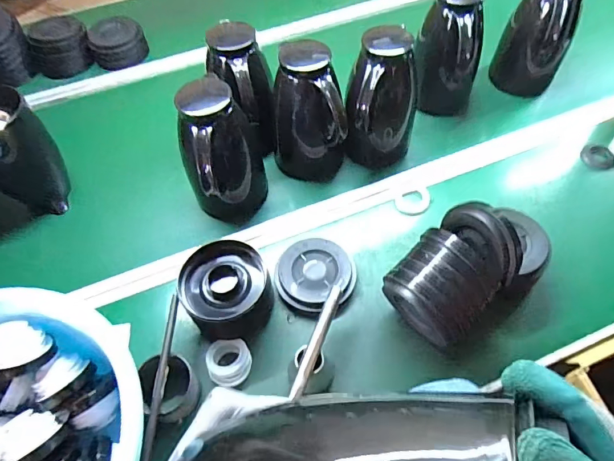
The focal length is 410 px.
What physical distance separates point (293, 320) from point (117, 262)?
1.307 ft

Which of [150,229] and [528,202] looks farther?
[150,229]

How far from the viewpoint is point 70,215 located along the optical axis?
75.8 centimetres

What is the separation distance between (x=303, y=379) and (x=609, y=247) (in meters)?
0.550

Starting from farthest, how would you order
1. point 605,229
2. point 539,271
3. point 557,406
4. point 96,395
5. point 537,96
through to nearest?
point 537,96 > point 605,229 > point 539,271 > point 96,395 > point 557,406

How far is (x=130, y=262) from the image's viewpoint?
0.805 metres

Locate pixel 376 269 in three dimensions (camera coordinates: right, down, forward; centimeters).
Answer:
(11.0, 6.1, 65.3)

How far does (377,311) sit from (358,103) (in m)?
0.317

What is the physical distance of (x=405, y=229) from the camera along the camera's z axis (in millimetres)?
702

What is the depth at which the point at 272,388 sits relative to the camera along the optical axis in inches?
22.39

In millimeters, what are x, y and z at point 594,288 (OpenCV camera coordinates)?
(444, 90, 640)

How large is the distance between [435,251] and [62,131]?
0.644 m

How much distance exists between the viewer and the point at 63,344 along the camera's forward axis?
0.535 metres

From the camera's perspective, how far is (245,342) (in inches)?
22.90

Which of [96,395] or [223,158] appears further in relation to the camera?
[223,158]

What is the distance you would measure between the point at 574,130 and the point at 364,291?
0.559 meters

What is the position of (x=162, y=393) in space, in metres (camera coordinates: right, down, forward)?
(-0.177, 0.199, 0.507)

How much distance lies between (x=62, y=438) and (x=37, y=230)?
0.398 metres

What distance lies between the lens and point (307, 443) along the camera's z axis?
370 millimetres

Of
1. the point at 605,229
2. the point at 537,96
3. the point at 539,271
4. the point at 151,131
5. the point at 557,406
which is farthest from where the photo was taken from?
the point at 537,96

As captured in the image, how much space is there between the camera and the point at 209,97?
57.9cm

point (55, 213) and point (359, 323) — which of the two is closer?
point (359, 323)

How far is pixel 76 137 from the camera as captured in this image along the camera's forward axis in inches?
28.82
